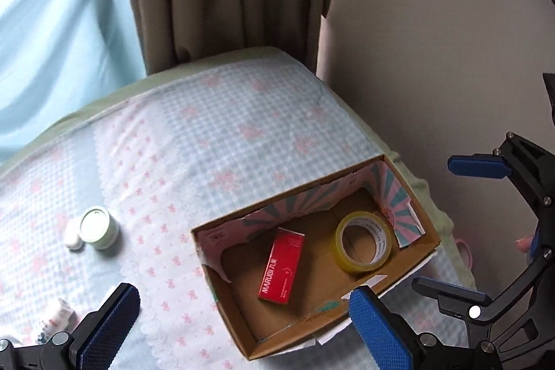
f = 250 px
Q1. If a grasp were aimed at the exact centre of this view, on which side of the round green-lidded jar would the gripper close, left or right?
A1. right

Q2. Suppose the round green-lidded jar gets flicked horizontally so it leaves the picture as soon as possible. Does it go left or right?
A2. left

